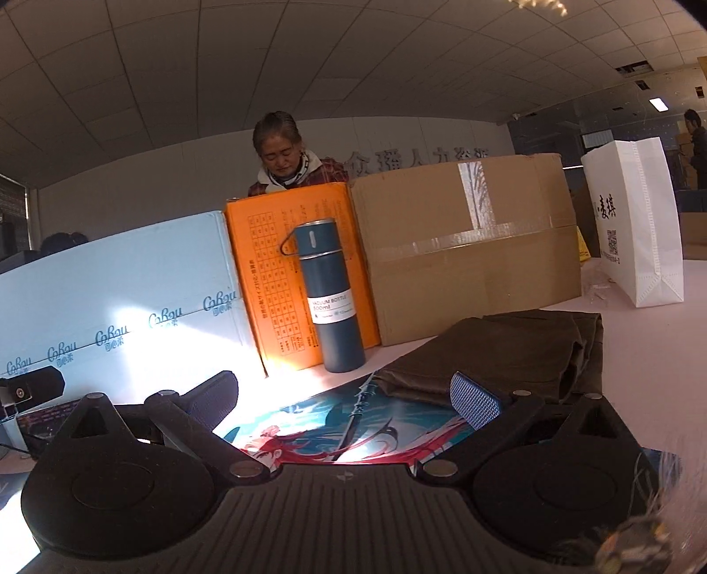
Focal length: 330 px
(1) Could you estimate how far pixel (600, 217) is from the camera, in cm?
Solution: 45.8 cm.
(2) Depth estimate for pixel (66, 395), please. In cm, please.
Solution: 32.9 cm.
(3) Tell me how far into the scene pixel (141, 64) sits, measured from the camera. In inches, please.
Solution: 65.6 in.
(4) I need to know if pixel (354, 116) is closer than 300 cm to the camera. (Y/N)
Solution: N.
